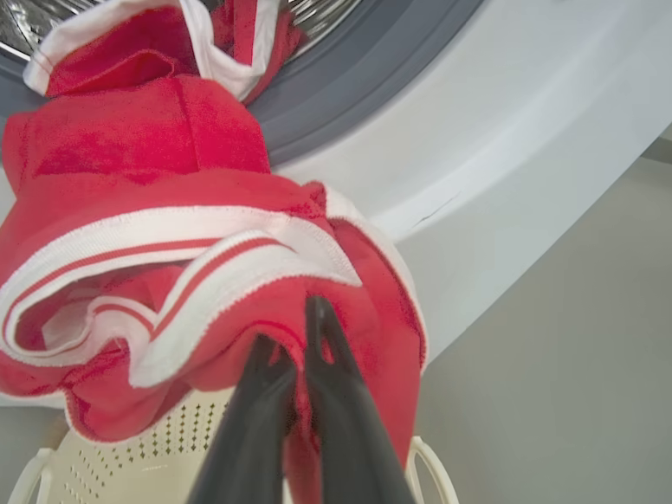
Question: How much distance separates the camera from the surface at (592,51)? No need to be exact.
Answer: about 0.22 metres

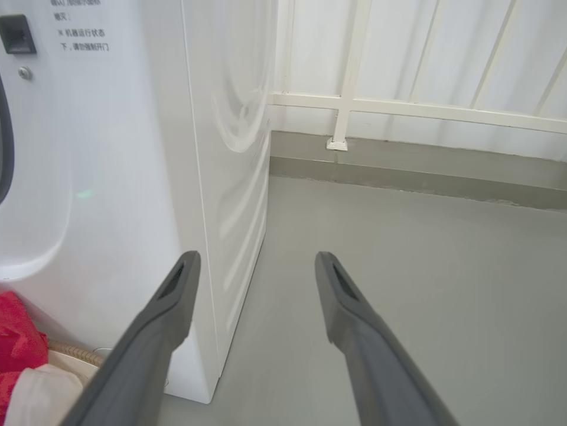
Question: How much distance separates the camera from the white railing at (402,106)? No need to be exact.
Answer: about 1.07 metres

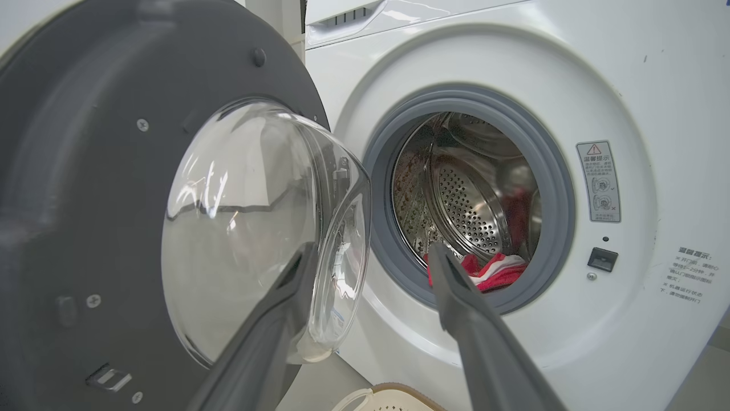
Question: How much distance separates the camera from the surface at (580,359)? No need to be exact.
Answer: about 0.31 metres

